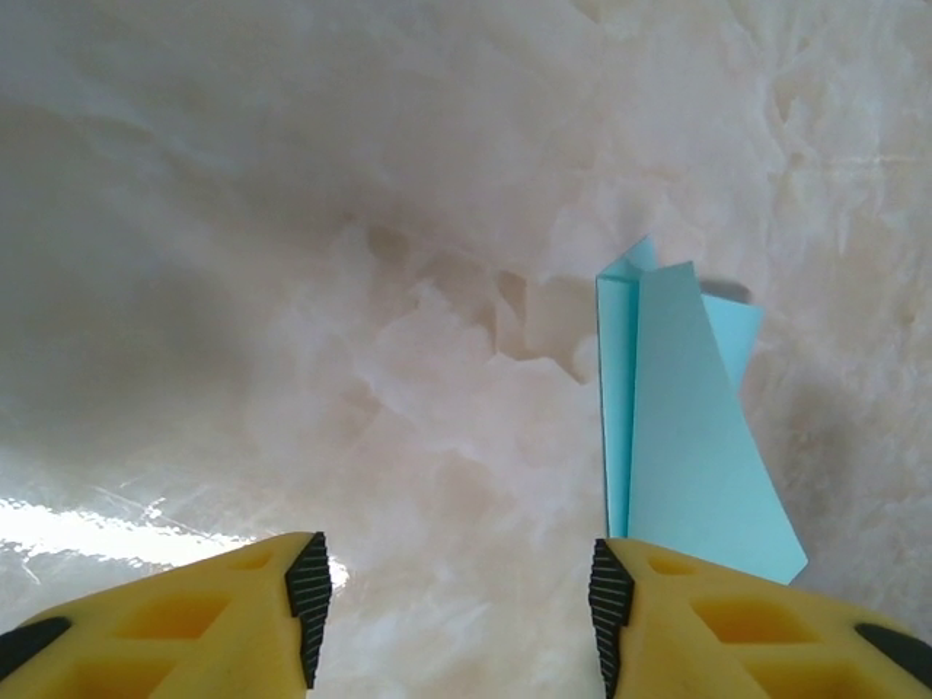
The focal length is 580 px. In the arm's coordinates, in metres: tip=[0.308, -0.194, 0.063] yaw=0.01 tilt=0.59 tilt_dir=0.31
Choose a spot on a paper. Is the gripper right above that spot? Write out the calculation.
Paper: pixel (664, 508)
Spot straight below the gripper: (344, 448)
Error right in the image ≈ 0.099 m
Error up in the image ≈ -0.040 m
Image right, in the arm's axes = (cos(yaw), sin(yaw)) = (cos(0.01), sin(0.01)) = (1.000, 0.010)
Image up, in the arm's axes = (-sin(yaw), cos(yaw)) = (-0.010, 1.000)
Move = error right × image right + error up × image up = 0.099 × (1.000, 0.010) + (-0.040) × (-0.010, 1.000) = (0.099, -0.039) m
New position = tip + move = (0.308, -0.194) + (0.099, -0.039) = (0.407, -0.233) m
Length of the move = √(0.099² + (-0.039)²) = 0.106 m
Lined up (within 0.02 m)? 0.106 ≥ 0.02, so no
